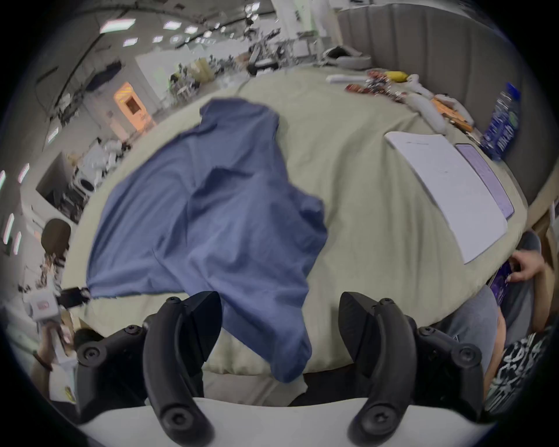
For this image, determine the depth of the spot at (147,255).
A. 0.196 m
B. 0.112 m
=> A
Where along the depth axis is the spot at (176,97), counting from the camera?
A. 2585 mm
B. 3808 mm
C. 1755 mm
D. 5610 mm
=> B
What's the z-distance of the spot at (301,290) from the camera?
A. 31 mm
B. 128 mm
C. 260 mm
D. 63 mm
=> B
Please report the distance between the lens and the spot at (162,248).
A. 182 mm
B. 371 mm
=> A
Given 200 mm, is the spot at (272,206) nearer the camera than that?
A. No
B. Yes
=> B
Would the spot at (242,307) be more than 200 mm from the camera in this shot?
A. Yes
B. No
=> B
